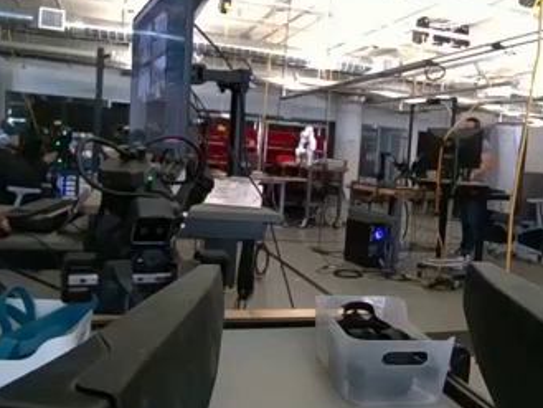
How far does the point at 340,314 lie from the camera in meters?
0.77

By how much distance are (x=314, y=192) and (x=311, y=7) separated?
1.72m

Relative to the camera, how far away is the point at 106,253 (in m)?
0.63

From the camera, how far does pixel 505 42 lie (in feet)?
15.75

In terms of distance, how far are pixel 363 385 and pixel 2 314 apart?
416 mm

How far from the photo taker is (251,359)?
750mm

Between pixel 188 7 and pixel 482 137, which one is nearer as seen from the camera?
pixel 188 7

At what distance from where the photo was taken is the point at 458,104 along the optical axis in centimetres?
466.2

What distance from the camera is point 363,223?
186.25 inches

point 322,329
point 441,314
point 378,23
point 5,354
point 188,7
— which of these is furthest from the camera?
point 378,23

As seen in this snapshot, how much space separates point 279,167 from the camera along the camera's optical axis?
5.13m

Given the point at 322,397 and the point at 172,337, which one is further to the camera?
the point at 322,397

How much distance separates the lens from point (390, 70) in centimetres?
504.4

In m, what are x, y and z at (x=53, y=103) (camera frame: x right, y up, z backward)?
(-1.966, 0.913, -4.953)

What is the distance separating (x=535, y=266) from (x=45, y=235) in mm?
5018

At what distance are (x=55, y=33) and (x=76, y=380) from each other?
18.265 ft

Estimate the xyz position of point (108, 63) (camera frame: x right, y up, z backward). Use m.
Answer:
(-1.492, 1.287, -4.993)

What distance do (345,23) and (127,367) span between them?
5203 millimetres

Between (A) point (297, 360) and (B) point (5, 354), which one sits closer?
(B) point (5, 354)

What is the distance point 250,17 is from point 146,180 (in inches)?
180.06

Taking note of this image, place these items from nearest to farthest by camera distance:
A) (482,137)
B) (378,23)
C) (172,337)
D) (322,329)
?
(172,337) → (322,329) → (482,137) → (378,23)

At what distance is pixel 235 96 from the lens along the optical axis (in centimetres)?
166.7

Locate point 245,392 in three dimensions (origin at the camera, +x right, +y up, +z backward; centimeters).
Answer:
(-3.1, -22.6, -65.0)
